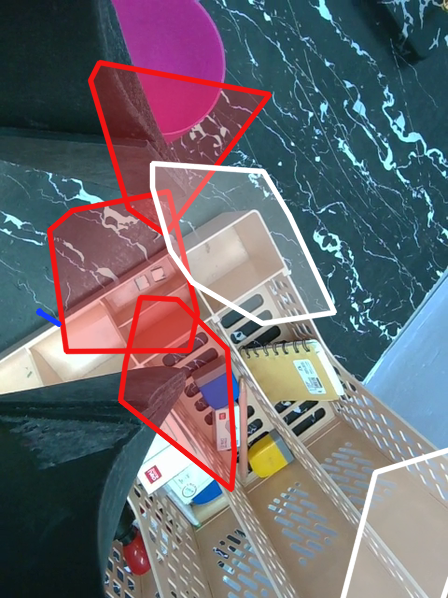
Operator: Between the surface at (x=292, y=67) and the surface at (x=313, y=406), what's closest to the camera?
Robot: surface at (x=292, y=67)
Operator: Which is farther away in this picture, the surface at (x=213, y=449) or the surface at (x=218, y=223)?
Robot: surface at (x=213, y=449)
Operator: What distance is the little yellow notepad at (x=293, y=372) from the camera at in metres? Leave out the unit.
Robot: 0.404
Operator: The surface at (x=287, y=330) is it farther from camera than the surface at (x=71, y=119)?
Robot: yes
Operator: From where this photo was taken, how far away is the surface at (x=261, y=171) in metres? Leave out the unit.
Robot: 0.411
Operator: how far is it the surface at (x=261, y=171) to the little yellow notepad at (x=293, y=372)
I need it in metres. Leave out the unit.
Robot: 0.227
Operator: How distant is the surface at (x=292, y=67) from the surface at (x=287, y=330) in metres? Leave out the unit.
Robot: 0.298
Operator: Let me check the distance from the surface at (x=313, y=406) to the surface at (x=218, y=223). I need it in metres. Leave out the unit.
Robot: 0.283
